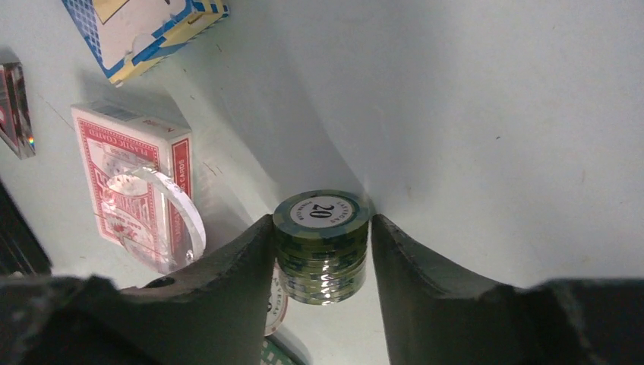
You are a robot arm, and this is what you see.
Query: Depth to the point at (537, 200), please.
Result: 4.8 inches.
Query: Depth to the point at (603, 248), please.
Result: 4.7 inches.
Query: Depth to the point at (108, 258), please.
Result: 10.2 inches.
Query: Depth to the point at (384, 349), please.
Result: 7.2 inches.
Query: Depth to the point at (22, 27), please.
Result: 7.3 inches.
Query: Depth to the point at (263, 274), please.
Result: 4.5 inches.
Query: how far is the point at (22, 27) from the point at (384, 349) in real life
Result: 10.8 inches.
